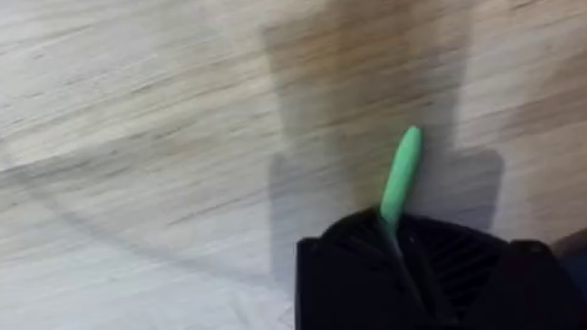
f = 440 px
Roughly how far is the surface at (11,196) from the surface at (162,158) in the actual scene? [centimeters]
7.3cm
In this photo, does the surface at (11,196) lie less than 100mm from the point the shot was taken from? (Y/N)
N
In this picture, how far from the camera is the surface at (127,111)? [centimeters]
18.6cm
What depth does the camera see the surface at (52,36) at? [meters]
0.175m
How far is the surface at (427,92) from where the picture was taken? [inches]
7.3in
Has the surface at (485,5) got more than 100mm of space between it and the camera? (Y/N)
Y
